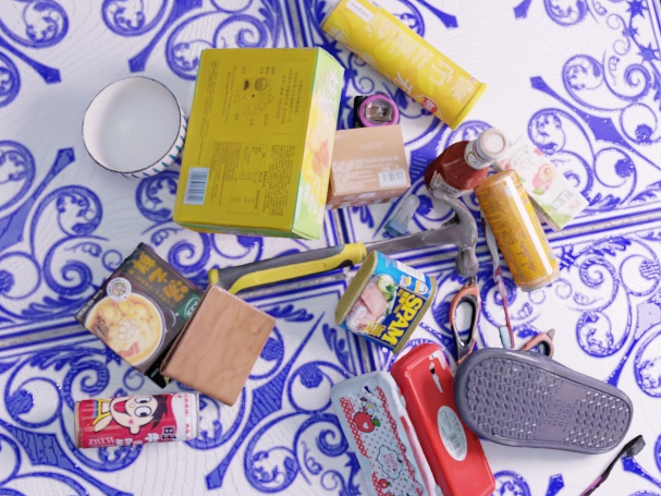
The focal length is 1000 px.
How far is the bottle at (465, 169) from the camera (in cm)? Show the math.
Opposite edges: (431, 195), (500, 131)
True size ~ 10.9 cm
Apparent size = sqrt((500 - 431)**2 + (195 - 131)**2) = 94 px
Distance = focal length * true size / apparent size = 1000 * 10.9 / 94 = 116.0 cm
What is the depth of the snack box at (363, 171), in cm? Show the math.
Opposite edges: (368, 127), (368, 204)
True size ~ 9.2 cm
Apparent size = 204 - 127 = 77 px
Distance = focal length * true size / apparent size = 1000 * 9.2 / 77 = 119.5 cm
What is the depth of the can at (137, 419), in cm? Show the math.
Opposite edges: (75, 424), (197, 415)
True size ~ 13.6 cm
Apparent size = sqrt((197 - 75)**2 + (424 - 415)**2) = 122 px
Distance = focal length * true size / apparent size = 1000 * 13.6 / 122 = 111.5 cm
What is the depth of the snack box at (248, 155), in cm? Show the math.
Opposite edges: (261, 47), (260, 236)
True size ~ 21.3 cm
Apparent size = sqrt((261 - 260)**2 + (236 - 47)**2) = 189 px
Distance = focal length * true size / apparent size = 1000 * 21.3 / 189 = 112.7 cm
